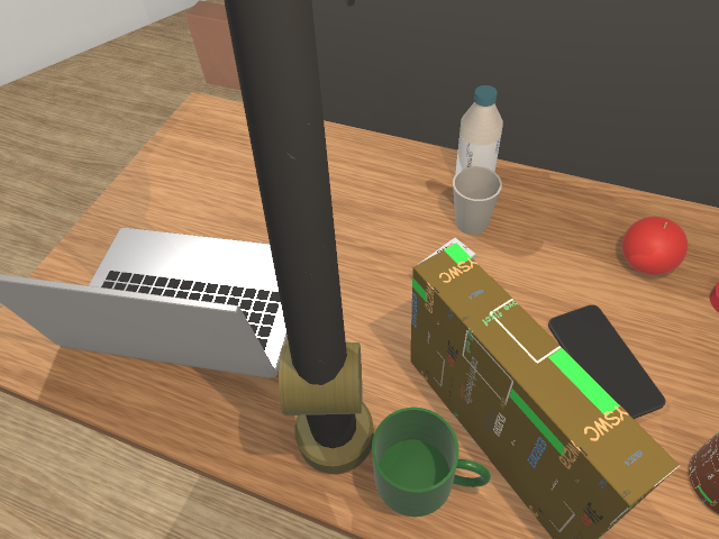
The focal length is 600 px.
[request] How far away does the laptop at <162, 317> sit from the point where this was shot (cm)?
[reply] 64.3 cm
[request] What distance is the bottle at <480, 131> from the camera at (cm)?
[reply] 84.1 cm
[request] i need the depth for the mug at <419, 462>
(Unit: cm)
[reply] 68.8 cm
[request] I want to know how far the phone at <607, 359> is from the camera. (Unit: cm)
[reply] 74.7 cm
[request] How far away does the spot at pixel <331, 145> sit from the point where this was shot (cm)?
[reply] 102.8 cm
[request] I want to know how far the spot at pixel <279, 336> is from the camera. (Unit: cm)
[reply] 79.0 cm
[request] Compute the depth of the spot at pixel <138, 239> in camera coordinates. (Unit: cm)
[reply] 90.6 cm
[request] For the log: distance between the mug at <419, 462> and the bottle at <480, 131> (cm)?
[reply] 45.5 cm
